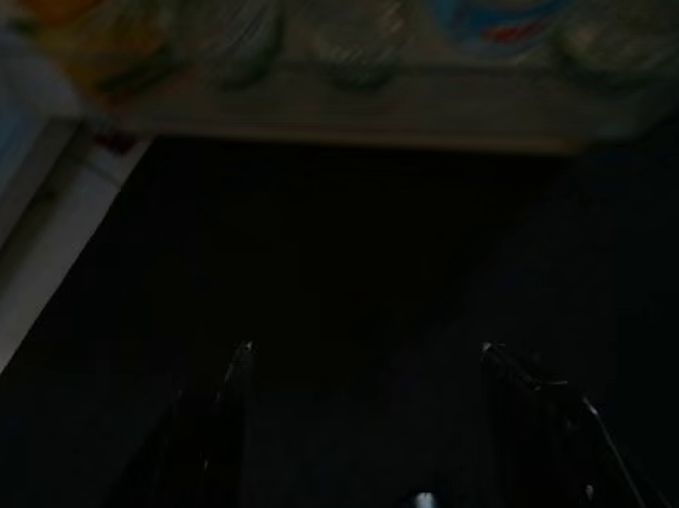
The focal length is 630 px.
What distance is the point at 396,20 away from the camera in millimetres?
275

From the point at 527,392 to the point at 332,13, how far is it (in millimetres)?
230

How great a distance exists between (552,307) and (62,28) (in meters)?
0.531

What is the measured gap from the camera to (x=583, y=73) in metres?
0.280

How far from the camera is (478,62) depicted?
27.9 centimetres

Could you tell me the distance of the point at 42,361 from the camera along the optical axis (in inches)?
26.67

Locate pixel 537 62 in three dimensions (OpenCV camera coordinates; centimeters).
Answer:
(8.5, -8.3, 27.6)

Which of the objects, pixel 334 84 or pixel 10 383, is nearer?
pixel 334 84

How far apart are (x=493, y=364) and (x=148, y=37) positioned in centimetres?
25.8

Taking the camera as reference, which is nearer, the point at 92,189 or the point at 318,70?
the point at 318,70

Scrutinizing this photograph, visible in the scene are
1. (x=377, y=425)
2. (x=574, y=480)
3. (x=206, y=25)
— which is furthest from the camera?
(x=377, y=425)

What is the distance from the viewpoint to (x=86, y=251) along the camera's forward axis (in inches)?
27.43

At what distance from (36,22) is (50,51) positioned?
2.3cm

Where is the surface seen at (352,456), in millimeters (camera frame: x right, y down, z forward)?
(13, 206, 641)

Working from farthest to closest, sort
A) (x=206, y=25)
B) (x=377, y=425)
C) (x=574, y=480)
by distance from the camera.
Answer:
(x=377, y=425), (x=206, y=25), (x=574, y=480)

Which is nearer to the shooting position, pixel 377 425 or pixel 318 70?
pixel 318 70

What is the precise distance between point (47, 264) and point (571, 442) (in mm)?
713

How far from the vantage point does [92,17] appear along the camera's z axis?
287 mm

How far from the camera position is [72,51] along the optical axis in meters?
0.306

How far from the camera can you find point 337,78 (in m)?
0.308

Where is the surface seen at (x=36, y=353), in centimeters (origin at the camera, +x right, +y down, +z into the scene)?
(-33.1, 10.9, 67.9)

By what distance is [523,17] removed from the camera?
0.832ft

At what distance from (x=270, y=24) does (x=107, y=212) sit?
0.481 meters
